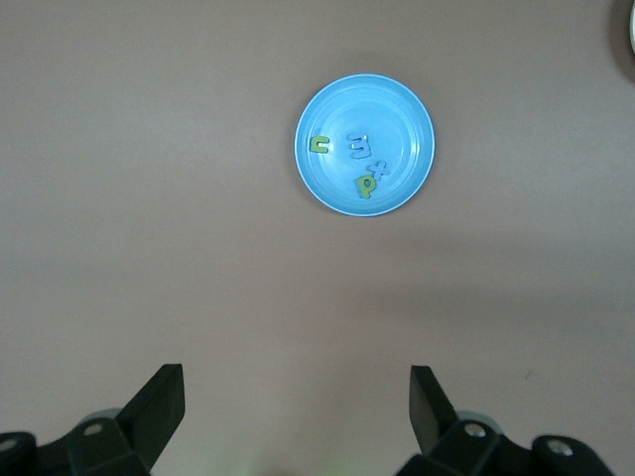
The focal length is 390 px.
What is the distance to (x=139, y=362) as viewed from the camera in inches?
25.17

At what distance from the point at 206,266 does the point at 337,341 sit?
24.2 cm

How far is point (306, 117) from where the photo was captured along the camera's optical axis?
54.9 cm

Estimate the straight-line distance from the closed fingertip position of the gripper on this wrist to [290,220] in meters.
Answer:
0.44

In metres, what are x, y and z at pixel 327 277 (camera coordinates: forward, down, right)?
(0.606, 0.055, 0.011)

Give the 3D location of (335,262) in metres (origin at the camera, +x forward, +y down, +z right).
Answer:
(0.602, 0.031, 0.024)

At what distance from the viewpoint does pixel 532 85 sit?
21.74 inches

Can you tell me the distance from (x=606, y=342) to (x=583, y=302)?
0.08 metres

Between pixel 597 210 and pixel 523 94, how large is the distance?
210mm

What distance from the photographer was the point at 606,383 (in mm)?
621

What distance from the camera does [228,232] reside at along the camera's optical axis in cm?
60.0

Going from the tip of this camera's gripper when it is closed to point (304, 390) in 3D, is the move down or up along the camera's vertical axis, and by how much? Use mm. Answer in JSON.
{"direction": "down", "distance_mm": 184}

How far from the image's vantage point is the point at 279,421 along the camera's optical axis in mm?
650

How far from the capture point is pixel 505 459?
9.9cm

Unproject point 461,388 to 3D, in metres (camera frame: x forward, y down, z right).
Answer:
(0.630, 0.241, 0.233)

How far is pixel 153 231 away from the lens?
0.60 metres

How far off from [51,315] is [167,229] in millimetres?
251

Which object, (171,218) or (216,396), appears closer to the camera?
(171,218)

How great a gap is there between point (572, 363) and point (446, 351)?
0.674ft

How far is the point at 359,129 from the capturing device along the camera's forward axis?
22.18 inches

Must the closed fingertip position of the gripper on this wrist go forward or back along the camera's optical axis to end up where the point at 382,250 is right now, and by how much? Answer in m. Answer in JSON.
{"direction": "forward", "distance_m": 0.433}

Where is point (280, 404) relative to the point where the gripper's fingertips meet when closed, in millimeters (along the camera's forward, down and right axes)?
(480, 210, -58)

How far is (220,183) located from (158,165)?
10.0 cm

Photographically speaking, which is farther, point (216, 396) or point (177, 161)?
point (216, 396)
